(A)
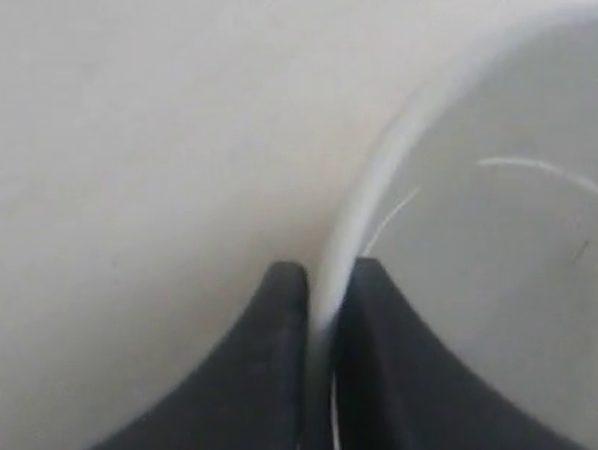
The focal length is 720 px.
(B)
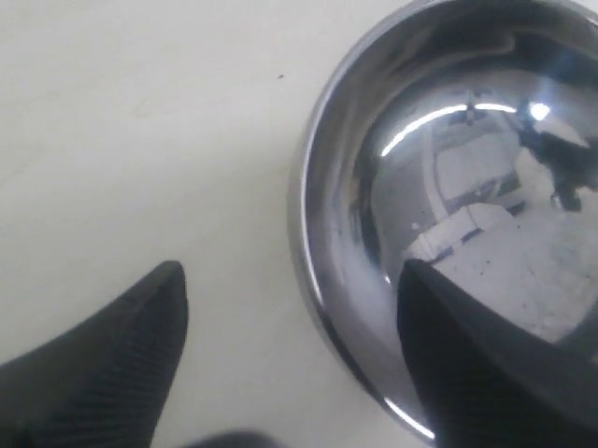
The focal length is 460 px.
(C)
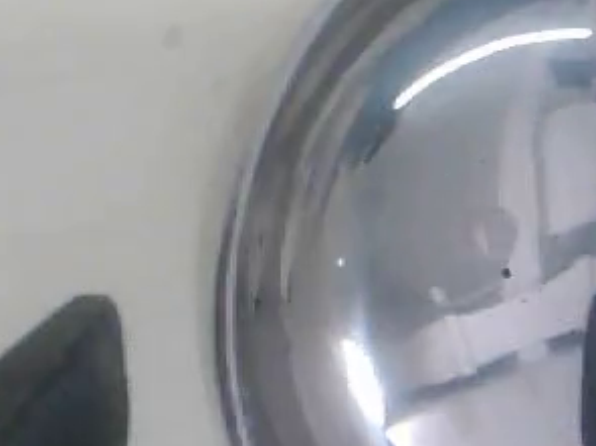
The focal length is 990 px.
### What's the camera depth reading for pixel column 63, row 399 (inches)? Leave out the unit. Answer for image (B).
2.6

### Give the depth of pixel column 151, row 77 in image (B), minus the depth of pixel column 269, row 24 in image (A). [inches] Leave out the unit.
1.8

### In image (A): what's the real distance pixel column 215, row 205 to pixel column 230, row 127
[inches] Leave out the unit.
0.6

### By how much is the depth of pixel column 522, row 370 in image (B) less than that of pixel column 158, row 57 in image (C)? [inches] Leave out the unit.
4.6

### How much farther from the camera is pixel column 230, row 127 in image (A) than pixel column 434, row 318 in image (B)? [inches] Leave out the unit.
1.9

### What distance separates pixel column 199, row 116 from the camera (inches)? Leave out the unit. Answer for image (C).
7.6

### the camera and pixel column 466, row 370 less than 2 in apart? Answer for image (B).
no

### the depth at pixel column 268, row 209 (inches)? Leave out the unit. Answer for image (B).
7.5

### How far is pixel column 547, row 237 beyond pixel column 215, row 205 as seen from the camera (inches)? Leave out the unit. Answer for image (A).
1.1

